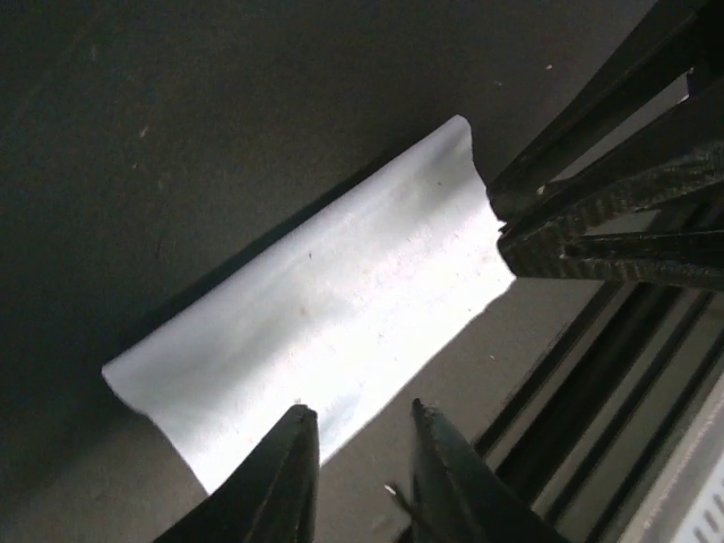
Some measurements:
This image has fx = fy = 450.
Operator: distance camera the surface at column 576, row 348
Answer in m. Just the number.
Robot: 0.198
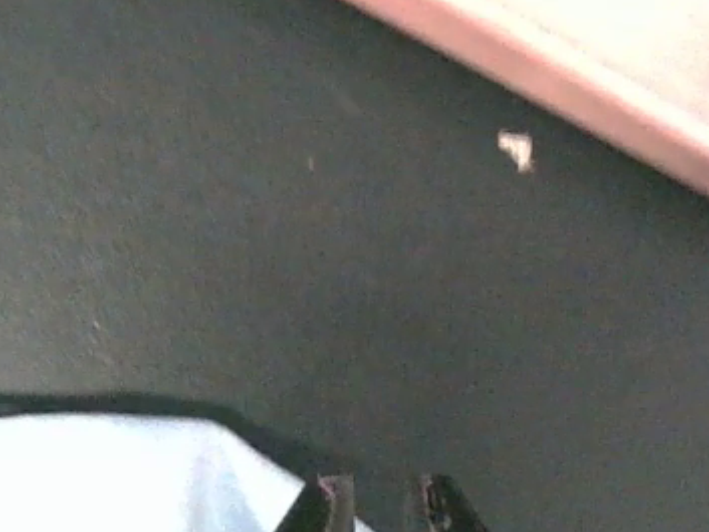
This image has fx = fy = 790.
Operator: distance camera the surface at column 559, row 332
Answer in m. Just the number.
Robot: 0.125
